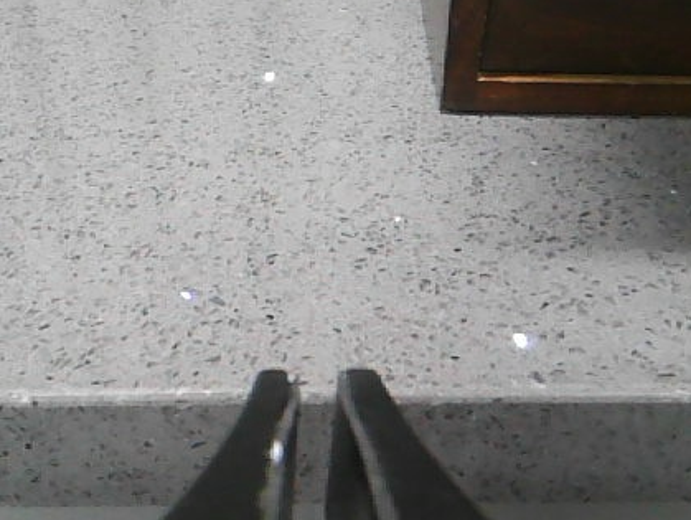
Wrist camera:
For the point at column 386, row 33 and the point at column 154, row 296, whose distance to the camera is larger?
point at column 386, row 33

Find the distance between the point at column 195, row 88 and the camera. (in centimeters)
30.0

the point at column 525, row 179 further than 30 centimeters from cam
Write 1 for yes and 0 for no.
0

How do the point at column 117, row 289 and the point at column 432, row 177 compare, which is closer to the camera?
point at column 117, row 289

Give me the range from the camera to the point at column 20, row 134. (in centimeters)
27.3

Compute the norm of the vector from the point at column 117, row 289 to the point at column 154, row 296. (in centimeters)
1.0

